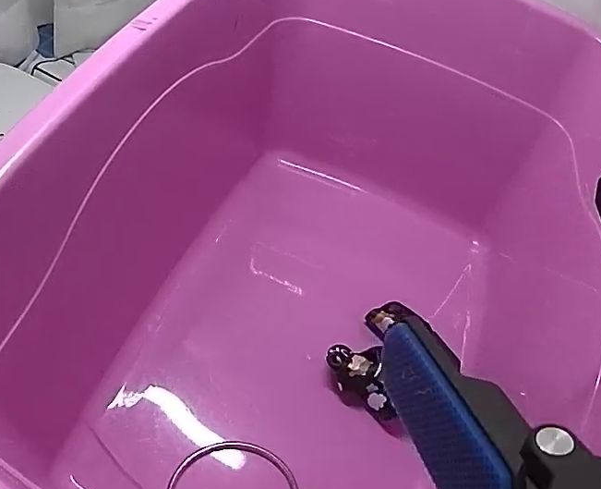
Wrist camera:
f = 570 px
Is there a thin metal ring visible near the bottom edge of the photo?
Yes, a thin metal ring can be seen near the bottom edge.

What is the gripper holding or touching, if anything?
A small black object with light-coloured patches

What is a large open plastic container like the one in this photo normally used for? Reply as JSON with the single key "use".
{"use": "holding or storing things"}

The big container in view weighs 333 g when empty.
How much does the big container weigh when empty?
333 g

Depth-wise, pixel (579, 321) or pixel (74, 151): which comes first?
pixel (74, 151)

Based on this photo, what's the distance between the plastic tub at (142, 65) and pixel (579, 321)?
~23.7 cm

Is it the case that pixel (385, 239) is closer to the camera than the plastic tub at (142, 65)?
no

